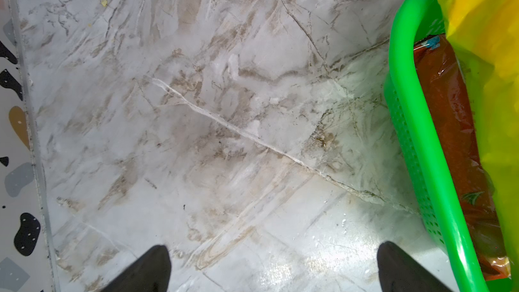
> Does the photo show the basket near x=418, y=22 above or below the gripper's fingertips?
above
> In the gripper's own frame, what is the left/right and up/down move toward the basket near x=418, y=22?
right 10.5 cm; up 8.4 cm
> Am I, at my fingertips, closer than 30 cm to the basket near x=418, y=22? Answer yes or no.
yes
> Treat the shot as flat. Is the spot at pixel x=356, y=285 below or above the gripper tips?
below
